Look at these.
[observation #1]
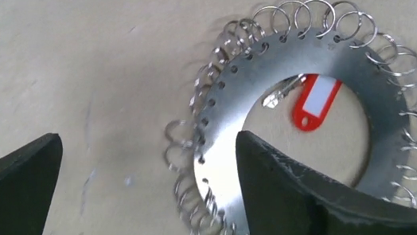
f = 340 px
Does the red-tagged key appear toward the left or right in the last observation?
right

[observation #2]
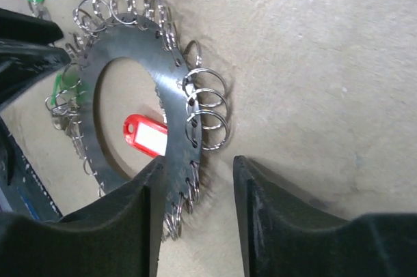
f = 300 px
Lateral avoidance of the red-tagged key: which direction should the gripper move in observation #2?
right

